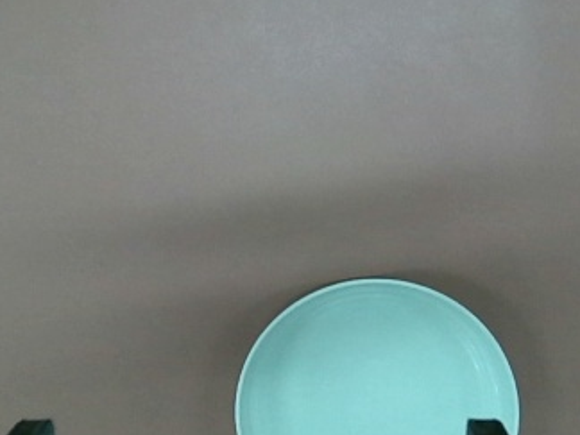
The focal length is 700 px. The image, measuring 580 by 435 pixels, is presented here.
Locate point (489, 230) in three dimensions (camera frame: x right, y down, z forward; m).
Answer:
(0.140, 0.008, 0.484)

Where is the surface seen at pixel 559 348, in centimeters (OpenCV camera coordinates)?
(19.3, 9.3, 49.6)

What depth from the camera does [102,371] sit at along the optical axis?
520mm

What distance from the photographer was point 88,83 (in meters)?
0.482

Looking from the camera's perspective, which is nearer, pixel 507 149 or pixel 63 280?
pixel 507 149

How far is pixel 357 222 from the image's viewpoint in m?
0.489

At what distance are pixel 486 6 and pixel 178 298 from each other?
0.296 metres

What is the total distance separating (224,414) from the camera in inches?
20.49

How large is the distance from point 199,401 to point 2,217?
196 mm

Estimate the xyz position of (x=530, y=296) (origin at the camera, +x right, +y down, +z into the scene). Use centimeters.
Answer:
(17.1, 5.5, 49.1)

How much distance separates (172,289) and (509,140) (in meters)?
0.260

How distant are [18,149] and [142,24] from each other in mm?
126

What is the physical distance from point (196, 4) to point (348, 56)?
110 millimetres

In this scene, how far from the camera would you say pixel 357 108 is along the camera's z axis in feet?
1.556

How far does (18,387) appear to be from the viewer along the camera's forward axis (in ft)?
1.728

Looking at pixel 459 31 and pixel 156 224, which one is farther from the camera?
pixel 156 224

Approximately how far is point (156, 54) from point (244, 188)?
111mm

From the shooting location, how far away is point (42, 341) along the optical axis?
0.519m

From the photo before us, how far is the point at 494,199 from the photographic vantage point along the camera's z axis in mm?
480

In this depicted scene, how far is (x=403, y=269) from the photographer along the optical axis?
0.493 meters
